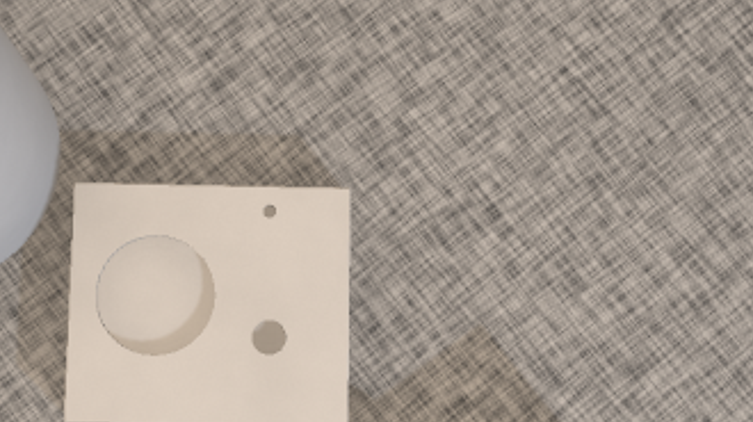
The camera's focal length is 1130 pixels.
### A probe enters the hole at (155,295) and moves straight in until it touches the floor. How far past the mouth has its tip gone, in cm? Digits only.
0.4

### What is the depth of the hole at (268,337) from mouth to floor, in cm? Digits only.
0.5

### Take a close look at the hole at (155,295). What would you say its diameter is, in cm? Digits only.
3.9

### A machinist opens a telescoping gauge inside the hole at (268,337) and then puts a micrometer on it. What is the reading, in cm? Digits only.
1.1

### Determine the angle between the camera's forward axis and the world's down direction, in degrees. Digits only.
9

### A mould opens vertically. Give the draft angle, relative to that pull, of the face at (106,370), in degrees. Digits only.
90

